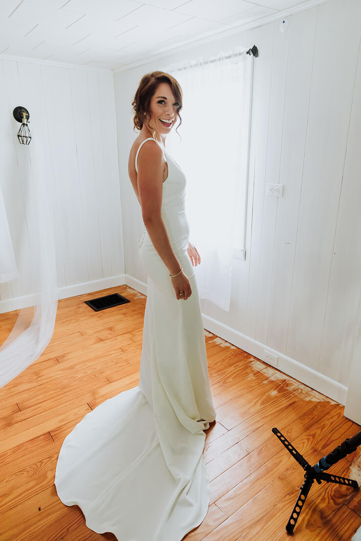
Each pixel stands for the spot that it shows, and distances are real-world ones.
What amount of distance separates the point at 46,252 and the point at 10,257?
0.29 meters

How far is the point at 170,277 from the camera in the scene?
161 cm

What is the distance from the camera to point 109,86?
11.1ft

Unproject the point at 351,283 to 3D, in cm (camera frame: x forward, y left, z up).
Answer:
(184, -88, -7)

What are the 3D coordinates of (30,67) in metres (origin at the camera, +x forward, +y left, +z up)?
(2.94, 1.23, 1.67)

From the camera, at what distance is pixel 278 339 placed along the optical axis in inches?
91.3

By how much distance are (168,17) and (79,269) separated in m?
2.38

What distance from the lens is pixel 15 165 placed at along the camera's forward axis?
302cm

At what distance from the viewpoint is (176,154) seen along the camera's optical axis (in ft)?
8.67

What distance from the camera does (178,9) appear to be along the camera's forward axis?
1838 millimetres

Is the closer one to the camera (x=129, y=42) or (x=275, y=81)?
(x=275, y=81)

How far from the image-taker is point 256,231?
2.31 metres

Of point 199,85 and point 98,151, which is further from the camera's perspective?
point 98,151

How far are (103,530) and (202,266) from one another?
168 centimetres

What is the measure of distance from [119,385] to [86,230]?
73.0 inches

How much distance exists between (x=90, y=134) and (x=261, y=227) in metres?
2.04

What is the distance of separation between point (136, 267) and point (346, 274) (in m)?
2.32

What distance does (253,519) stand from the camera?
138 cm

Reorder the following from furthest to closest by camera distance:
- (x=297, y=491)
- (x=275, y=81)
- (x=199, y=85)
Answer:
(x=199, y=85) → (x=275, y=81) → (x=297, y=491)

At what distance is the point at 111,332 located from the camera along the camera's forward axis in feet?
9.52

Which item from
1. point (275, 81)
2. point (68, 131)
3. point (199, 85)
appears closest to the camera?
point (275, 81)

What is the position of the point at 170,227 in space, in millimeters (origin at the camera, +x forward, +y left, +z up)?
(1577, 46, 189)

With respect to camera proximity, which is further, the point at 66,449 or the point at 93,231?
the point at 93,231
